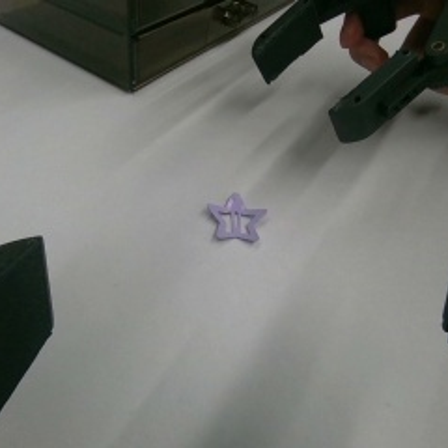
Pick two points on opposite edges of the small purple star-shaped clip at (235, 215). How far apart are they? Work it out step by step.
Actual size ≈ 2.4 cm
Endpoints: (211, 213), (261, 219)
Size in pixels = √((261 - 211)² + (219 - 213)²) = 50 px
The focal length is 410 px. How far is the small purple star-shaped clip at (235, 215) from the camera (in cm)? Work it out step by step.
Depth = focal length × actual size / size in pixels = 410 × 2.4 / 50 = 19.7 cm
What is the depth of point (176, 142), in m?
0.227
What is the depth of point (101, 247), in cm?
17.5
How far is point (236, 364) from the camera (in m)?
0.150
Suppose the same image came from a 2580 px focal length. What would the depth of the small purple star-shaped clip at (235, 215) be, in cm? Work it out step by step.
Depth = focal length × actual size / size in pixels = 2580 × 2.4 / 50 = 123.8 cm
